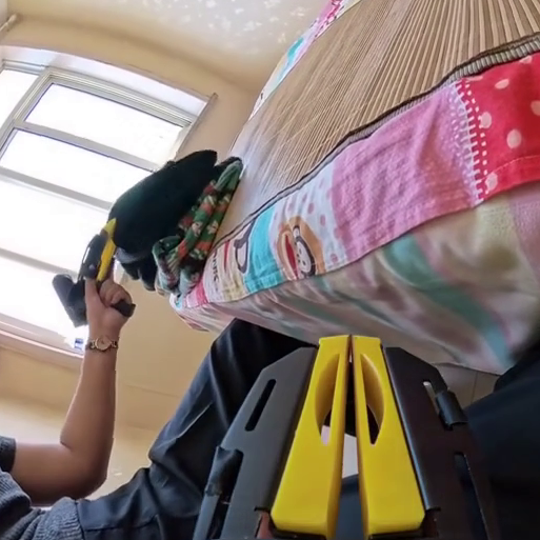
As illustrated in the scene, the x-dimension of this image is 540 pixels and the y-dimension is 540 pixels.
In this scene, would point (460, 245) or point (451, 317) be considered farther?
point (451, 317)

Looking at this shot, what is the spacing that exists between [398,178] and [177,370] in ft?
6.771

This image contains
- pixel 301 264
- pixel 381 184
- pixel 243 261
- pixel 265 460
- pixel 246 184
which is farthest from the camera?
pixel 246 184

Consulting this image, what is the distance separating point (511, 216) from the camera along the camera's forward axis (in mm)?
123

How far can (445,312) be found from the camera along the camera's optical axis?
237 mm

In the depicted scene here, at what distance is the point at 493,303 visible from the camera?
0.182 metres

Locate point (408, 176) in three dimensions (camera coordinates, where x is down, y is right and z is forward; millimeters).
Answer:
(-68, 89, 185)

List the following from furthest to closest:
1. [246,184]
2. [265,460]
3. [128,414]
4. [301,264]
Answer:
[128,414]
[246,184]
[301,264]
[265,460]

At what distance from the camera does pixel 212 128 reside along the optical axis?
89.46 inches

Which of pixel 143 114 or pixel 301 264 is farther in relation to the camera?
pixel 143 114

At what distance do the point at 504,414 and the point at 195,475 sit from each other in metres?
0.495

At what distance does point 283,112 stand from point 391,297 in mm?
653

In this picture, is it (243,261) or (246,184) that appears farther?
(246,184)

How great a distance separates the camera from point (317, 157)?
351 millimetres

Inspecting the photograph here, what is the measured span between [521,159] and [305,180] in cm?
24.1

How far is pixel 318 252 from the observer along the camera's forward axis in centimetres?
29.7

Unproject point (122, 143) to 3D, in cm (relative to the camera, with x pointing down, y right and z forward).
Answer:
(-103.3, -119.1, 222.3)

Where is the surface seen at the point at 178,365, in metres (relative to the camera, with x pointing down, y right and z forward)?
(0.626, -0.659, 1.979)

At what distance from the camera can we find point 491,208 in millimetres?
132

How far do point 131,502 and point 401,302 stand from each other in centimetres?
45.9

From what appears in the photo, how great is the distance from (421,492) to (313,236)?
0.265m

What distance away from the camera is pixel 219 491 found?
0.059 metres

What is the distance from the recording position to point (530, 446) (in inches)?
3.47
